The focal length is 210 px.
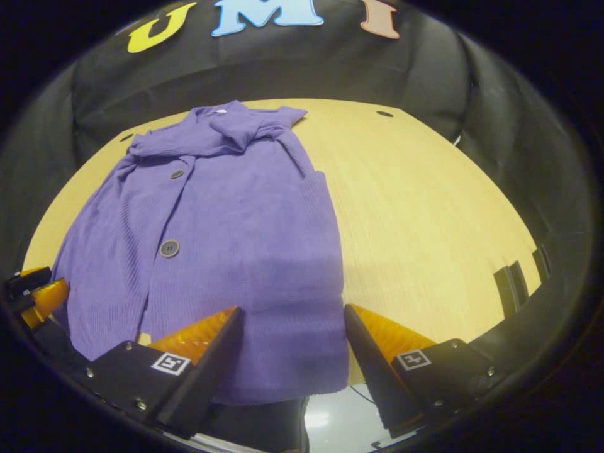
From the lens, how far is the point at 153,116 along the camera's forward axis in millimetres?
500

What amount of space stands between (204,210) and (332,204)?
138mm

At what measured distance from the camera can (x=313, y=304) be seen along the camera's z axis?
5.54 inches

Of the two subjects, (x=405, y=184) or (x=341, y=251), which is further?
(x=405, y=184)

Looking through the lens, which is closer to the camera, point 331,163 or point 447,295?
point 447,295

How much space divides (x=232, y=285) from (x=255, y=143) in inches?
9.59

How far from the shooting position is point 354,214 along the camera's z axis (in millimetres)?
208

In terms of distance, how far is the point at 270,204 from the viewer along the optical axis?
0.203 meters

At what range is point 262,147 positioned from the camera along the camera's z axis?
278mm

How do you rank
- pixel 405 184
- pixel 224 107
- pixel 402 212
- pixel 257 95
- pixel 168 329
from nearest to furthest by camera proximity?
pixel 168 329, pixel 402 212, pixel 405 184, pixel 224 107, pixel 257 95

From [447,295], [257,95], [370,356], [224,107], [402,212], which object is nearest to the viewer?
[370,356]

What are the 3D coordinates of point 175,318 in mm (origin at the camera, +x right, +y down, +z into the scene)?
(-100, 82, 122)

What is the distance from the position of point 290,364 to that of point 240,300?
0.067 meters

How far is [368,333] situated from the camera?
0.098 meters

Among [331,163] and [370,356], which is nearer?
[370,356]

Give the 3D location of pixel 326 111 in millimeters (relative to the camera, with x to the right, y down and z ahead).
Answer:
(71, -350, 457)

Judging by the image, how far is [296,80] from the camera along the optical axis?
1.622ft

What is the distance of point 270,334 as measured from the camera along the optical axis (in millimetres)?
124

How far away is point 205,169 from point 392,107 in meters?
0.709

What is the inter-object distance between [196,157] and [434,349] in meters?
0.348

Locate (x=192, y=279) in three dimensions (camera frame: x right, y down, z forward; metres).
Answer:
(-0.092, 0.050, 0.146)

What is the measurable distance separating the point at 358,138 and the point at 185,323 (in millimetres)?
401

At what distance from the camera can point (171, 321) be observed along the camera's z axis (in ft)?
0.390
